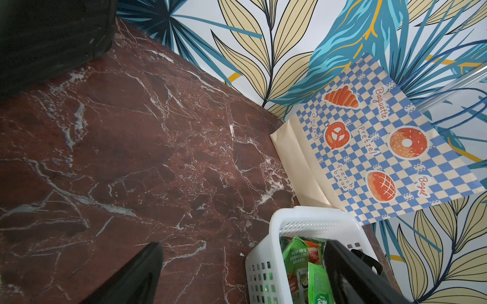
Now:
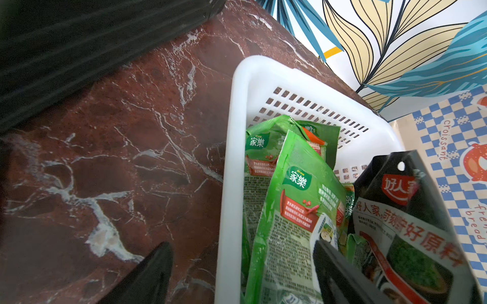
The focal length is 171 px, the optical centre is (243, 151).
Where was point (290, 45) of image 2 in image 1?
[195, 74]
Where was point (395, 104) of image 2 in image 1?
[291, 110]
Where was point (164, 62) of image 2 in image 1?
[39, 104]
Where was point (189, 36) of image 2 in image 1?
[73, 75]
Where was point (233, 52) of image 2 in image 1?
[132, 85]
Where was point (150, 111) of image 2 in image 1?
[20, 161]
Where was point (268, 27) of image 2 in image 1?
[170, 61]
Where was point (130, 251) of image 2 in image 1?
out of view
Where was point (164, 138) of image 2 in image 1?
[45, 187]
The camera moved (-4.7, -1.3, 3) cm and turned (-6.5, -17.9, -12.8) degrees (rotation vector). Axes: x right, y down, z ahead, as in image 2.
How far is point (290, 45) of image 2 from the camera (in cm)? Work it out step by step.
Same point in image 1: (195, 74)
Lens distortion: small, but non-square pixels can throw off triangulation
Estimated depth ≈ 37.9 cm
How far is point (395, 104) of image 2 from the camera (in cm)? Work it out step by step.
Same point in image 1: (291, 110)
Lens distortion: small
Without the rotation = (291, 110) rotated by (6.5, 17.9, 12.8) degrees = (372, 101)
Disparity in x = 372 - 395 = -23 px
Pixels from centre = 372 - 243 = 129 px
Depth = (focal length * move right - pixels from centre * move ahead) / disparity = (171 * (-4.7) - 129 * 3) / (-23) = (-803.7 - 387) / (-23) = -1190.7 / (-23) = 51.8 cm
